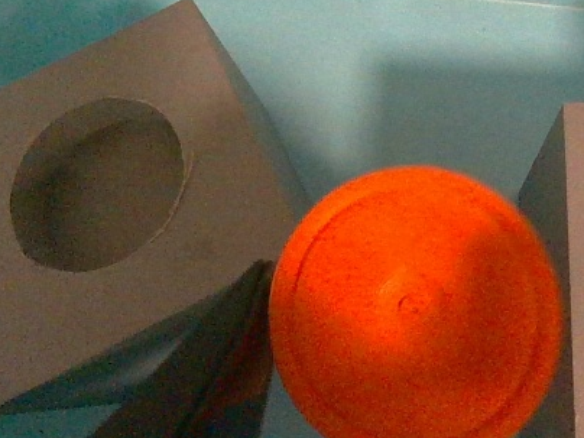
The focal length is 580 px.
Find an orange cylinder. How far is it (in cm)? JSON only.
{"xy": [417, 315], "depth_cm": 9.1}
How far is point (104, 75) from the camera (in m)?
0.173
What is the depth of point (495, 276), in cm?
9.2
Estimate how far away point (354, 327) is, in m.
0.090
